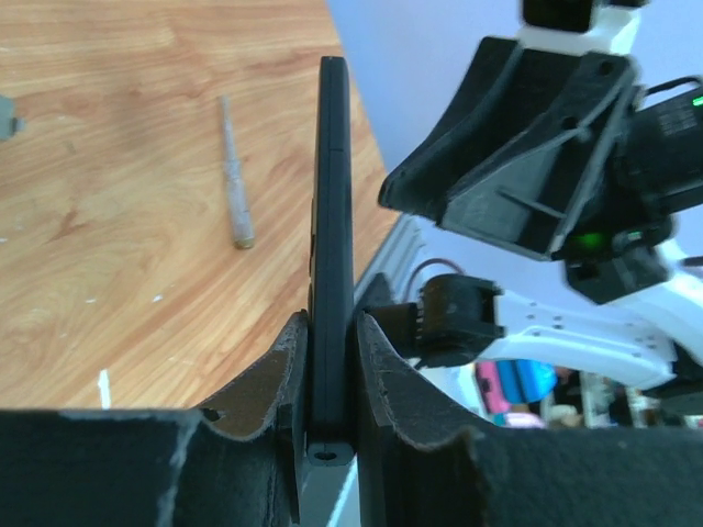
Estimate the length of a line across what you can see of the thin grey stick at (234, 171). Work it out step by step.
Real size: about 13.4 cm
Edges: (224, 96), (245, 248)
Size in the image = sqrt((245 - 224)^2 + (248 - 96)^2) = 153 px
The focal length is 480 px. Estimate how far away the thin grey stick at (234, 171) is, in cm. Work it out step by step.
Depth = focal length * real size / size in the image = 480 * 13.4 / 153 = 42.0 cm
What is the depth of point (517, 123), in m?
0.243
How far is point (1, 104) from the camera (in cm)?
23.3
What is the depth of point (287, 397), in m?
0.083
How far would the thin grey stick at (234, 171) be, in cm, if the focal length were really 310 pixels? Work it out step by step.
Depth = focal length * real size / size in the image = 310 * 13.4 / 153 = 27.2 cm
